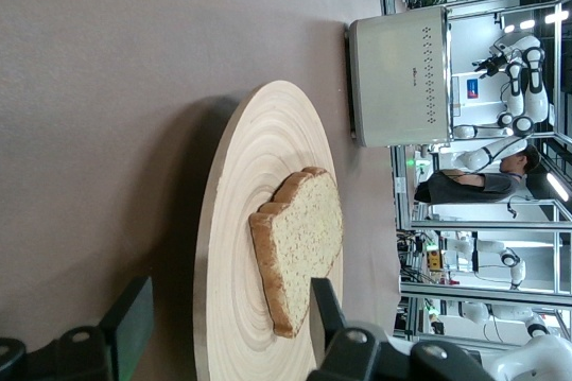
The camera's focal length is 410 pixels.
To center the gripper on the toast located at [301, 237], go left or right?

right

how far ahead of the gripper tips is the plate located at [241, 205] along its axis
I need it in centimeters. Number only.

13.7

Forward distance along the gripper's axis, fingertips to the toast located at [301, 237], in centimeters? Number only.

19.7

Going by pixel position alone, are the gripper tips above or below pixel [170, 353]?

above

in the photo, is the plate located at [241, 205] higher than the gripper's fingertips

yes

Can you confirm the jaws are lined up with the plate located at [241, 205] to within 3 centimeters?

yes

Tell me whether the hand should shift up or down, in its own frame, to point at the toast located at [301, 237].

down

